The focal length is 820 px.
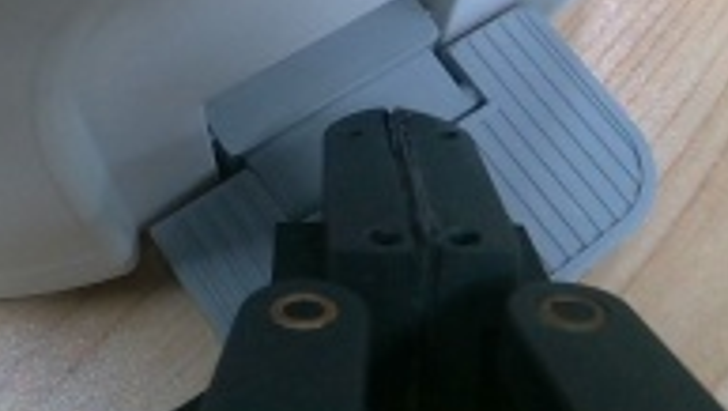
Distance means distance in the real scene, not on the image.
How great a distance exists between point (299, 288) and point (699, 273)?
7.9 cm

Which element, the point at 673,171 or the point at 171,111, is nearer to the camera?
the point at 171,111

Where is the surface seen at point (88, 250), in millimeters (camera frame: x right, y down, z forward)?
(-34, 5, 99)

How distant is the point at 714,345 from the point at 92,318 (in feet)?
0.298

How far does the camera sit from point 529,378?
0.224ft

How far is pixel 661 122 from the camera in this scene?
137 millimetres

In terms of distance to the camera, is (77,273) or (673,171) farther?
(673,171)

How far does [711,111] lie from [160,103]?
0.315ft

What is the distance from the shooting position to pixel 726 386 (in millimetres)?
123

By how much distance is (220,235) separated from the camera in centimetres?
9.4

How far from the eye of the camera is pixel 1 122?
6.5 cm

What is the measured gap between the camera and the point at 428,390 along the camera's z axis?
0.265 ft

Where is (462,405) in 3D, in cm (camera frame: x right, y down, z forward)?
(0.9, 1.9, 8.1)

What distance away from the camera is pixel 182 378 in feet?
0.382

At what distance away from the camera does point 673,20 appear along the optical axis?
14.4 cm

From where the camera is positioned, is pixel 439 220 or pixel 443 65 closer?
pixel 439 220

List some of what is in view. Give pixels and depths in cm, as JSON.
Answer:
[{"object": "bin pedal", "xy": [533, 133], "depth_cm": 10.1}]

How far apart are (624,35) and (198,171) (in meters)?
0.085
